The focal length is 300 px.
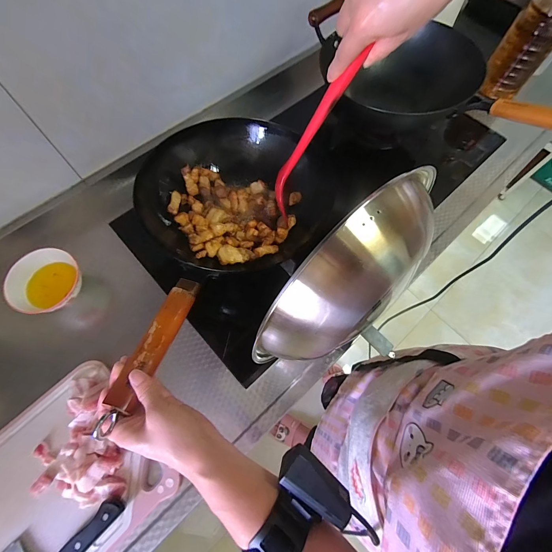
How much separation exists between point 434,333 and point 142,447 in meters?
1.320

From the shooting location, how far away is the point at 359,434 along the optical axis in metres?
0.416

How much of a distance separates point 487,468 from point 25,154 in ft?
2.418

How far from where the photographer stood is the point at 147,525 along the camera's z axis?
42.4cm

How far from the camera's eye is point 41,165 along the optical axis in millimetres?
538

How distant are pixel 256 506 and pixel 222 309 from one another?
1.474ft

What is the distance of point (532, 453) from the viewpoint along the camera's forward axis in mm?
163

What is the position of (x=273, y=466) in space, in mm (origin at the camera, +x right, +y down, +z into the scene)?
(-8, 676, 1049)

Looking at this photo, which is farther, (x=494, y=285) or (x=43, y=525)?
(x=494, y=285)

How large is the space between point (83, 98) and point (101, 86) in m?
0.037

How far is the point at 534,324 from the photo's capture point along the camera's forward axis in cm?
131.4

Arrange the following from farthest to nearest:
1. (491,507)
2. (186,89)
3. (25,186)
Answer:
(186,89)
(25,186)
(491,507)

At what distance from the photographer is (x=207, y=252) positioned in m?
0.484

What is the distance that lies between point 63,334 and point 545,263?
193.1 centimetres

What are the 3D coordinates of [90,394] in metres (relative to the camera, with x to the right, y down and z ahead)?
(-0.291, 0.185, 0.464)

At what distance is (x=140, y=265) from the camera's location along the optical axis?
0.580 meters

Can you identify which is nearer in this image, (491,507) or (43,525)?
(491,507)

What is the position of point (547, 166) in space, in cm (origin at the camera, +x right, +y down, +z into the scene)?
(134.6, -54.3, 146.6)

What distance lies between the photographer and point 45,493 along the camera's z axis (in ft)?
1.409

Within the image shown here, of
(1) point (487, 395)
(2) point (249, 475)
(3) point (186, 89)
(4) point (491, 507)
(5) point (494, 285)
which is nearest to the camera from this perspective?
(4) point (491, 507)

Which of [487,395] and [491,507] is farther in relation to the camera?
[487,395]

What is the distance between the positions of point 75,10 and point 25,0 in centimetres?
6.3

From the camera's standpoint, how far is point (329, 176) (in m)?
0.763
